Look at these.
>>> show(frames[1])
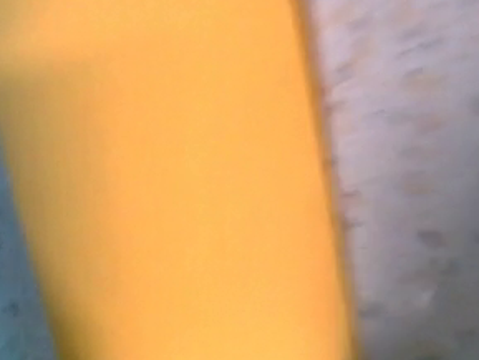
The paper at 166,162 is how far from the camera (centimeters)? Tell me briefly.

Depth: 11.5 centimeters.

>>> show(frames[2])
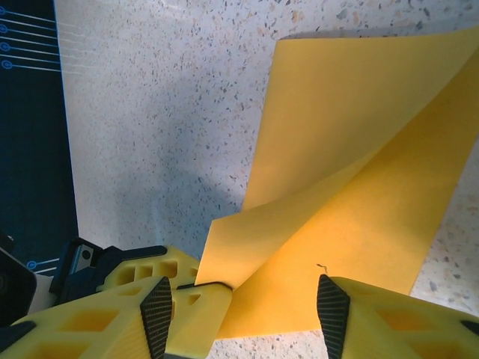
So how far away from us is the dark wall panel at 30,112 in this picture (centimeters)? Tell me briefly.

About 62.6 centimeters from the camera.

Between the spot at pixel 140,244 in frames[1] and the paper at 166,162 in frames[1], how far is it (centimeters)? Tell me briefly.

Around 2.0 centimeters, point to point.

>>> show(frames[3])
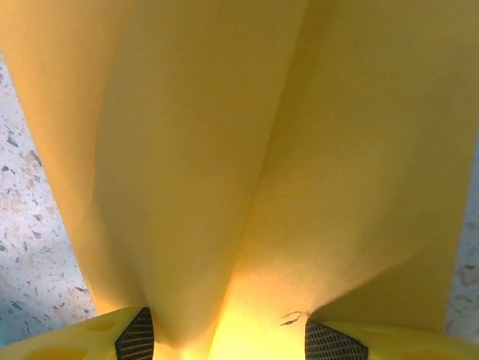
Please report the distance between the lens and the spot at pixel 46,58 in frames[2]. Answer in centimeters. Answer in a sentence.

I'd say 64.0 centimeters.

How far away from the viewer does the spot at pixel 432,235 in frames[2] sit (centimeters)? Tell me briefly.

Depth: 9.9 centimeters.

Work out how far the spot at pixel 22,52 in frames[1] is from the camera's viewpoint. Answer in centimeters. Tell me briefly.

Roughly 15.0 centimeters from the viewpoint.

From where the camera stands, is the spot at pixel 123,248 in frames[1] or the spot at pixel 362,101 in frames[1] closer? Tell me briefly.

Should be the spot at pixel 362,101 in frames[1].

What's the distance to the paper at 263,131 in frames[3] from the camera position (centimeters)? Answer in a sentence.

That's 7.0 centimeters.

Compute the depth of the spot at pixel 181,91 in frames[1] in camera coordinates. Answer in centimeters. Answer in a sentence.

It's roughly 10.9 centimeters from the lens.

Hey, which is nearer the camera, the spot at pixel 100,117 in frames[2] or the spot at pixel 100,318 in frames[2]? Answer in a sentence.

Pretty sure it's the spot at pixel 100,318 in frames[2].

